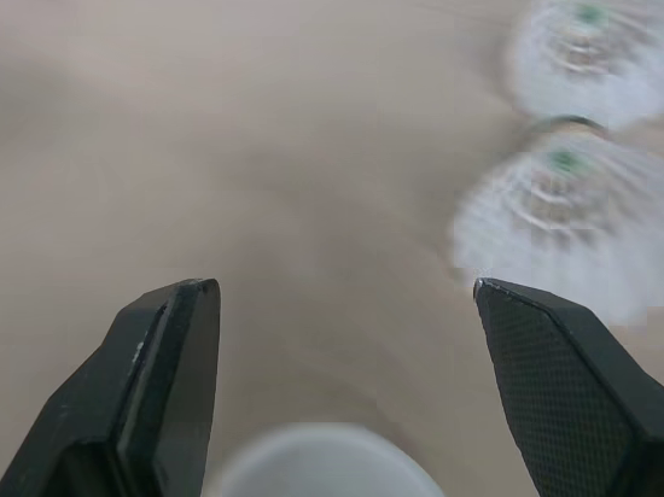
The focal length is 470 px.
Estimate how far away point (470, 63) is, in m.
0.20
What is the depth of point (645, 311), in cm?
13.4
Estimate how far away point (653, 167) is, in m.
0.16
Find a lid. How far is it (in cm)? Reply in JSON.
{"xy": [330, 484], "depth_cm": 11.0}
